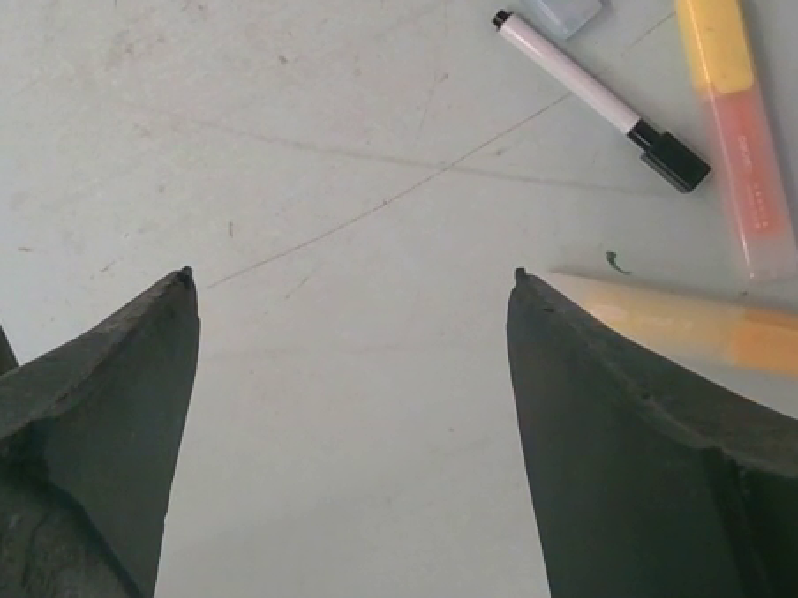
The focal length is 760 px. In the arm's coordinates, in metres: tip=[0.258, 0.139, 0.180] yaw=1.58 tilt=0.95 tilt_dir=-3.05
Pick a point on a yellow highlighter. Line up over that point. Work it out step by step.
Yellow highlighter: pixel (692, 328)
Going straight down, the gripper lands at: (400, 264)
Offset right in the image ≈ 0.113 m
Offset up in the image ≈ -0.024 m
Image right, in the arm's axes = (cos(yaw), sin(yaw)) = (cos(1.58), sin(1.58)) = (-0.009, 1.000)
Image up, in the arm's axes = (-sin(yaw), cos(yaw)) = (-1.000, -0.009)
Move = offset right × image right + offset up × image up = 0.113 × (-0.009, 1.000) + (-0.024) × (-1.000, -0.009) = (0.023, 0.113) m
Target = tip + move = (0.258, 0.139) + (0.023, 0.113) = (0.281, 0.252) m
Length of the move = √(0.023² + 0.113²) = 0.115 m
Lined up already (within 0.02 m)? 0.115 ≥ 0.02, so no
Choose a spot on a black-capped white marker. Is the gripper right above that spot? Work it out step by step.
Black-capped white marker: pixel (673, 157)
Going straight down, the gripper lands at: (400, 264)
Offset right in the image ≈ 0.107 m
Offset up in the image ≈ 0.042 m
Image right, in the arm's axes = (cos(yaw), sin(yaw)) = (cos(1.58), sin(1.58)) = (-0.009, 1.000)
Image up, in the arm's axes = (-sin(yaw), cos(yaw)) = (-1.000, -0.009)
Move = offset right × image right + offset up × image up = 0.107 × (-0.009, 1.000) + 0.042 × (-1.000, -0.009) = (-0.043, 0.107) m
Target = tip + move = (0.258, 0.139) + (-0.043, 0.107) = (0.215, 0.246) m
Length of the move = √((-0.043)² + 0.107²) = 0.115 m
Lined up (within 0.02 m)? 0.115 ≥ 0.02, so no
